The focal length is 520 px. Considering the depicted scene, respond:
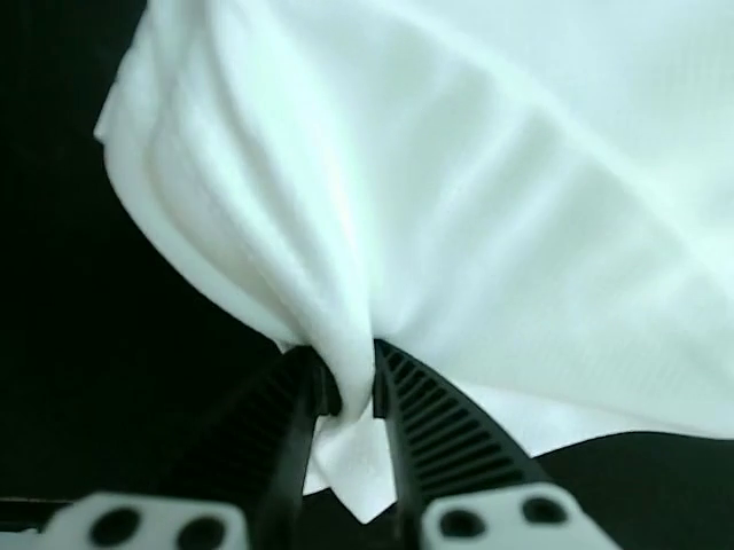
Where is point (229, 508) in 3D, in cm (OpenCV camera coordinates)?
(-1.9, 3.5, 7.6)

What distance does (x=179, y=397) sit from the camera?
133 millimetres

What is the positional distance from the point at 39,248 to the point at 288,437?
6.9cm

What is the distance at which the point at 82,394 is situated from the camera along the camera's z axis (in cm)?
13.8

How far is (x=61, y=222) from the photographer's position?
10.9 centimetres

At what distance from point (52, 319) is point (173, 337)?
0.030 metres

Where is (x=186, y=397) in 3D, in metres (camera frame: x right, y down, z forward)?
(-0.045, 0.033, 0.133)

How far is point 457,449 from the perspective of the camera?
3.63 inches

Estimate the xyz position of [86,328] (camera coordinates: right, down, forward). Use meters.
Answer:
(-0.066, 0.015, 0.125)

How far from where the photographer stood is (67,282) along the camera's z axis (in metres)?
0.117

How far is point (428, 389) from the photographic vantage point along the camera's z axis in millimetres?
107

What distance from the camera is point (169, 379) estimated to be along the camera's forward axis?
13.1 centimetres

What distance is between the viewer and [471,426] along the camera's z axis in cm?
9.7

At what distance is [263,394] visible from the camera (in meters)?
0.103

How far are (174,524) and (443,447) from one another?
0.146 ft
